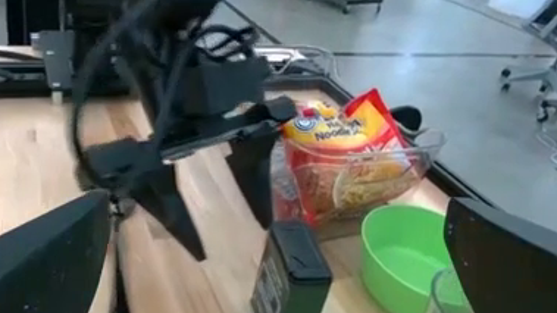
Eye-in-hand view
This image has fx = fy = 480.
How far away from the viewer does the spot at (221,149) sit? Approx. 57.8 cm.
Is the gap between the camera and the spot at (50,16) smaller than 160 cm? Yes.
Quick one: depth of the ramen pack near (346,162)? Approx. 44.3 cm.
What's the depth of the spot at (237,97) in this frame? Approx. 31.6 cm.
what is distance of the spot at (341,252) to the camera Approx. 46.3 cm.
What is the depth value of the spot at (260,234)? Approx. 46.1 cm.
